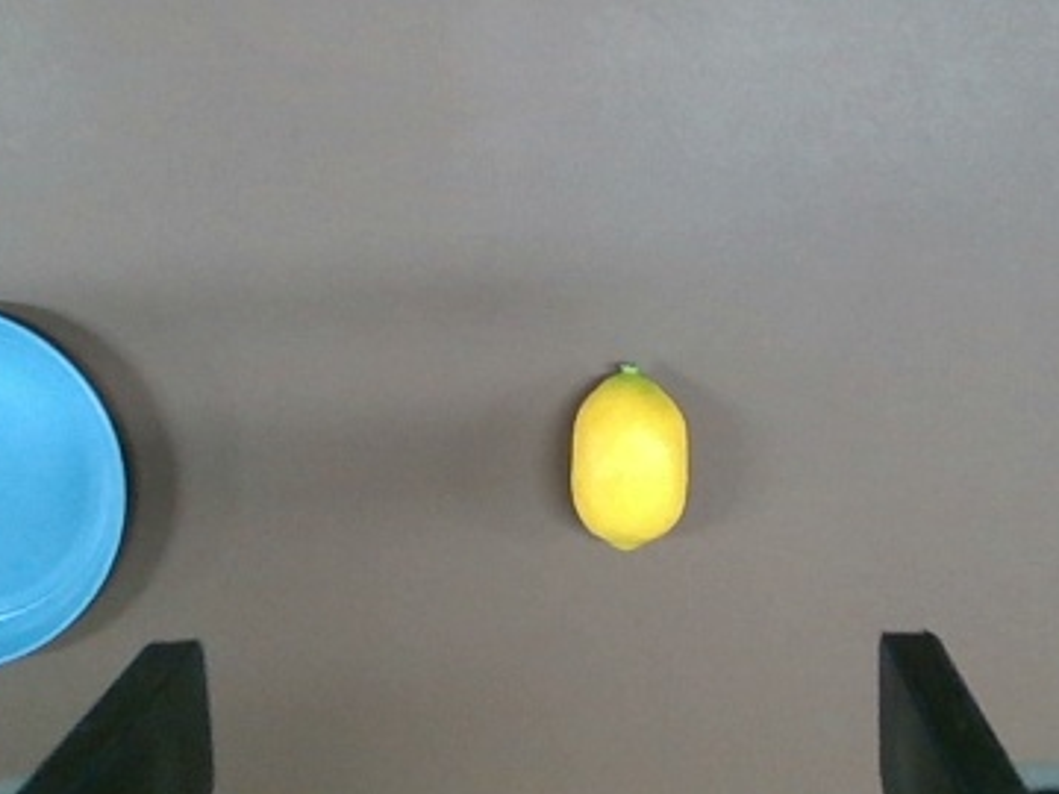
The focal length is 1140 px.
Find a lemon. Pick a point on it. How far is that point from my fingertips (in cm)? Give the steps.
Where the fingertips would meet: pixel (546, 651), depth ≈ 16.4 cm
Lemon: pixel (630, 424), depth ≈ 55.7 cm
Ahead = object depth − fingertip depth = 55.7 − 16.4 = 39.3 cm
Right of the fingertips ≈ 1.5 cm
Down from the fingertips ≈ 3.2 cm
Distance = √(ahead² + right² + down²) = √(39.3² + 1.5² + 3.2²) = 39.5 cm
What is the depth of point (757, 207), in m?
0.604
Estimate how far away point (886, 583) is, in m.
0.617
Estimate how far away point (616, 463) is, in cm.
55.4
